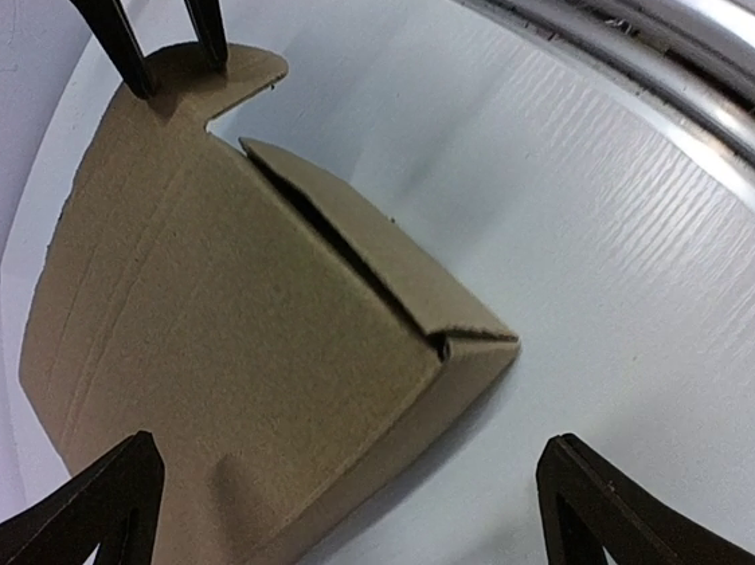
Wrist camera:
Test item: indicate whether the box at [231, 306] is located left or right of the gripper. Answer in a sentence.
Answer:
In this image, the box at [231, 306] sits on the gripper's left.
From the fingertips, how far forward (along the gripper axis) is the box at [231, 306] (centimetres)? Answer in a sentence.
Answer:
The approach-axis offset between the TCP and the box at [231, 306] is 3.6 centimetres.
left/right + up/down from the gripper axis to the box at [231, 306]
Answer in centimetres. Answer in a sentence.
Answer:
To line the gripper up with the box at [231, 306] in its own frame, it should move 3.2 centimetres left and 2.0 centimetres up.
